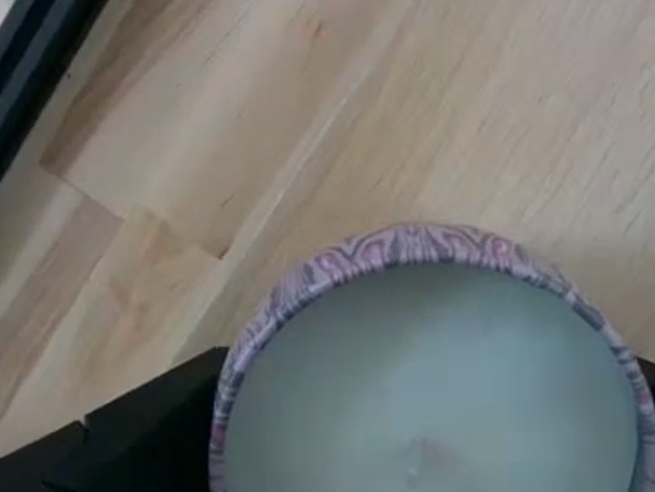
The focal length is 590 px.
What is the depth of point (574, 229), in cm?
25.3
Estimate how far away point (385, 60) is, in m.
0.24
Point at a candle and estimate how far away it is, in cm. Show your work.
Location: (434, 429)
Edges: (215, 408), (654, 408)
Size in pixels = 654 - 215 = 439 px
Actual size ~ 5.9 cm
Distance = focal length * actual size / size in pixels = 590 * 5.9 / 439 = 7.9 cm
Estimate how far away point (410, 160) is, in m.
0.25
